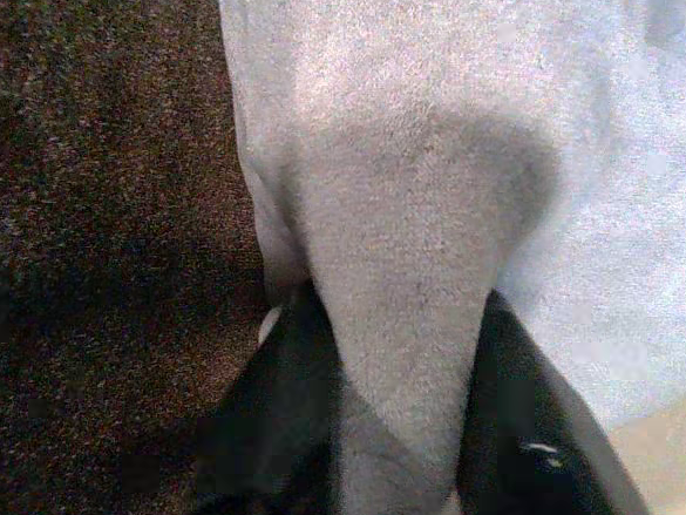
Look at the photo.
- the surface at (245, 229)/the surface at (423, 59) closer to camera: The surface at (423, 59).
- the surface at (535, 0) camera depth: 7.6 cm.
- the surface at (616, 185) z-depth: 9.5 cm.
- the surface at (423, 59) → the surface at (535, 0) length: 2.4 cm.
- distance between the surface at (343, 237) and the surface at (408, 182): 1.2 cm.
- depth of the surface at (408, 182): 6.9 cm.
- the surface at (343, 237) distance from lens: 6.8 cm.
